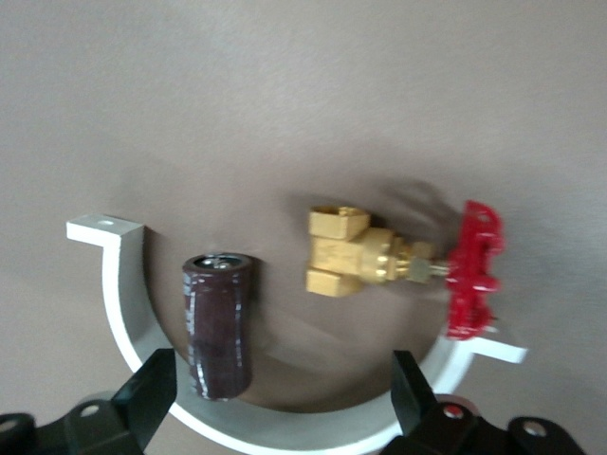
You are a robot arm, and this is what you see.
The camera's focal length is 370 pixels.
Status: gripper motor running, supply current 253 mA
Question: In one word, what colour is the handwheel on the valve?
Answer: Red

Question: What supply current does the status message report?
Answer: The status message reports a supply current of 253 mA.

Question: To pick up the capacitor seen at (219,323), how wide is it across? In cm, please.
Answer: 2.6

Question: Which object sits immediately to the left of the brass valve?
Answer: The dark cylindrical capacitor

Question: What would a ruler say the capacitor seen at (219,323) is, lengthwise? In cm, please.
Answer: 6.5

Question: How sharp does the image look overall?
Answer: The image is slightly soft and blurry.

